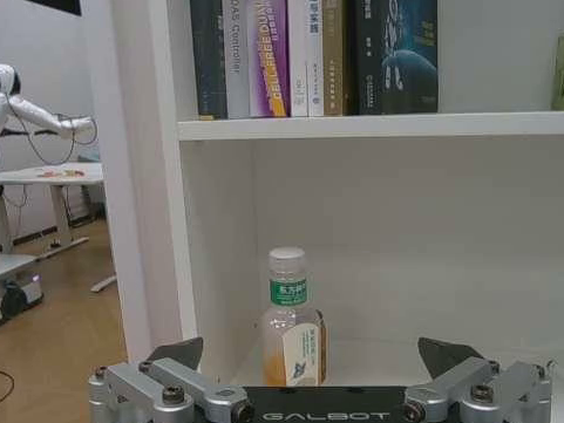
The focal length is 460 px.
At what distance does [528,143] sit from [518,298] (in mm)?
217

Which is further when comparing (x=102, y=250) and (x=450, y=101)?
(x=102, y=250)

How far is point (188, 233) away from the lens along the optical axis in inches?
18.99

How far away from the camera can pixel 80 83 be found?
195.60 inches

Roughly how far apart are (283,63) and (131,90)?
1.098 feet

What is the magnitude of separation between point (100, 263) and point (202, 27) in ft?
11.47

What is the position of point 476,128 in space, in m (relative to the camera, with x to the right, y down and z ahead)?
(0.162, -0.069, 0.385)

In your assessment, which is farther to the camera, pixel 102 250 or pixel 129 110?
pixel 102 250

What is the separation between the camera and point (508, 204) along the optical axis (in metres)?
0.62

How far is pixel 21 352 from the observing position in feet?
7.42

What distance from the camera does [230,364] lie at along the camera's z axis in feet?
1.99

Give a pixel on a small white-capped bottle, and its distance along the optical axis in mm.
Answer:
(292, 329), 490 mm

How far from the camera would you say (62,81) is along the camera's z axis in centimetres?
474.8

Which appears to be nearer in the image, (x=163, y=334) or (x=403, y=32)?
(x=403, y=32)

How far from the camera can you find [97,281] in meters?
3.23

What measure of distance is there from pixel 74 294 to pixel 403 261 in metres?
2.83

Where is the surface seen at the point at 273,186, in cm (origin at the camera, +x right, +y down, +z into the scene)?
(-1.2, -3.6, 69.7)

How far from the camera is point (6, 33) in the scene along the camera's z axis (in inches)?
163.03
